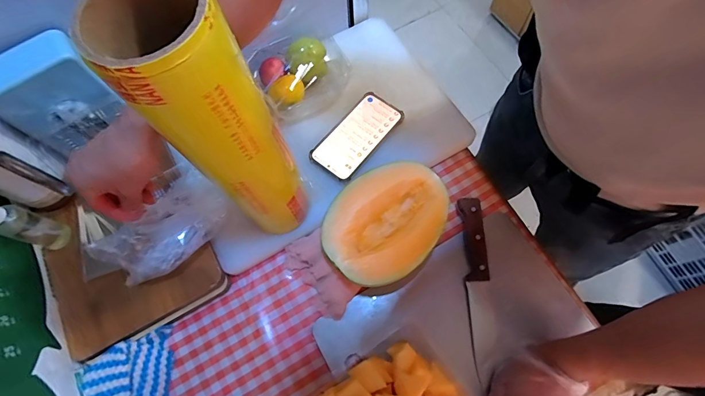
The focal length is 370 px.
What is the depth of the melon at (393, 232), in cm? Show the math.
Edges: (321, 224), (446, 224)
Physical size across the line of sight: about 17.4 cm
Size in the image = 446 - 321 = 125 px
Depth = focal length * physical size / size in the image = 370 * 17.4 / 125 = 51.5 cm
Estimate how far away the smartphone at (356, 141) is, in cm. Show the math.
Edges: (386, 101), (325, 169)
Physical size across the line of sight: about 14.4 cm
Size in the image = sqrt((386 - 325)^2 + (169 - 101)^2) = 91 px
Depth = focal length * physical size / size in the image = 370 * 14.4 / 91 = 58.5 cm
